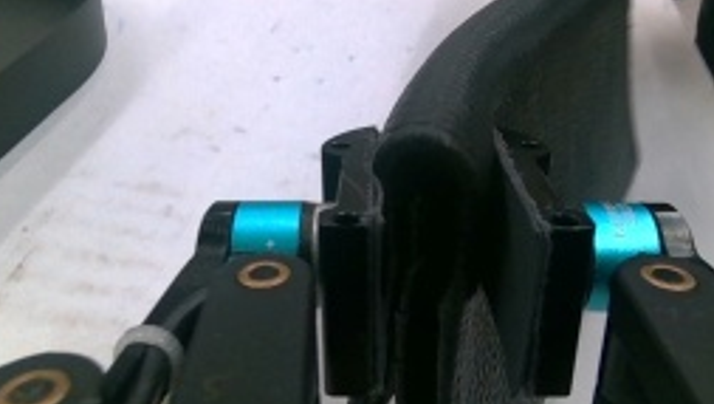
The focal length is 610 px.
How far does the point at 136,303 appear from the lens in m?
0.176

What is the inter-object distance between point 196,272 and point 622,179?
0.592ft

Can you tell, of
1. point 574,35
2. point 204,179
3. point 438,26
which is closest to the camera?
point 574,35

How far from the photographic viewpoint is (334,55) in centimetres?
29.5

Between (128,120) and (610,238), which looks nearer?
(610,238)

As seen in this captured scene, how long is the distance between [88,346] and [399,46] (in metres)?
0.209

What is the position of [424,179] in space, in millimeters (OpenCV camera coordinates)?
(10, -3, 87)

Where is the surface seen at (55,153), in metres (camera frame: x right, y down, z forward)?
(-0.107, -0.017, 0.217)

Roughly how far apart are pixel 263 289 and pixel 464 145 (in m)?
0.036

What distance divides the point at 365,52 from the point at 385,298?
0.233 metres

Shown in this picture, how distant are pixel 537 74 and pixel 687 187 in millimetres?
162

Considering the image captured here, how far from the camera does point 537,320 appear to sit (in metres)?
0.078

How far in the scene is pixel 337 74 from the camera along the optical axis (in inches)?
11.12

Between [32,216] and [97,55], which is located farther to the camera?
[97,55]

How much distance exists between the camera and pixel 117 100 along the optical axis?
246 mm

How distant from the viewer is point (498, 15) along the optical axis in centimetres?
12.9

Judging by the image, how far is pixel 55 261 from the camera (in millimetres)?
184

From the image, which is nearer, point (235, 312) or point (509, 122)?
point (235, 312)

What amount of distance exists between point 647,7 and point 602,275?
1.285ft

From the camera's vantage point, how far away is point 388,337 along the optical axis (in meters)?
0.089

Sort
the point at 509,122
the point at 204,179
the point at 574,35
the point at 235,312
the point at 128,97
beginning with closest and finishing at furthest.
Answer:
1. the point at 235,312
2. the point at 509,122
3. the point at 574,35
4. the point at 204,179
5. the point at 128,97

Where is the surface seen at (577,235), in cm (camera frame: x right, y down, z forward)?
(2.7, 0.4, 7.4)

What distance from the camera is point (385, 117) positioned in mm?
262
